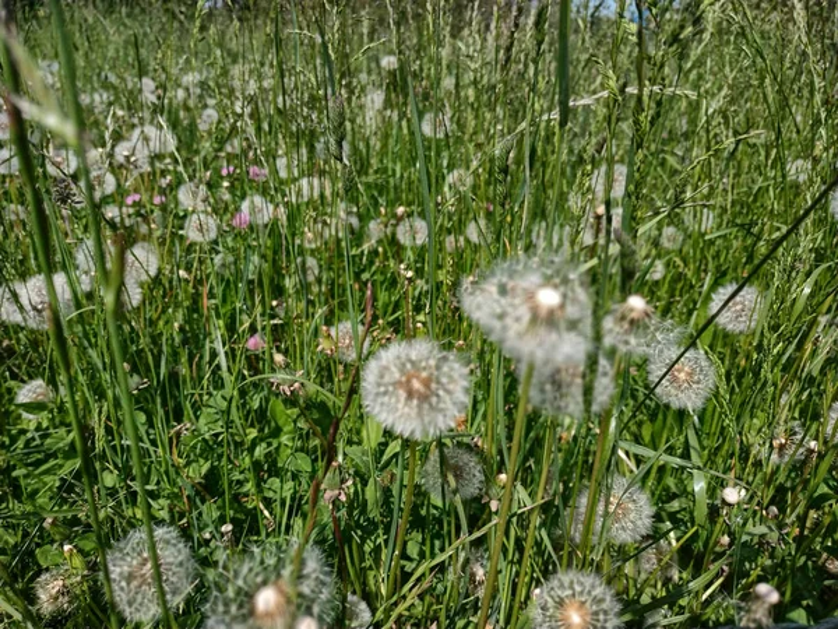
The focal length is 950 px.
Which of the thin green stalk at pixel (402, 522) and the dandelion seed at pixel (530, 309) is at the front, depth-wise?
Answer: The dandelion seed
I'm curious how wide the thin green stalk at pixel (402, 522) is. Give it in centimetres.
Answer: Approximately 0.3 centimetres
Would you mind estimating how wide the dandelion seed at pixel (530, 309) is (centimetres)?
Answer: Approximately 4.4 centimetres
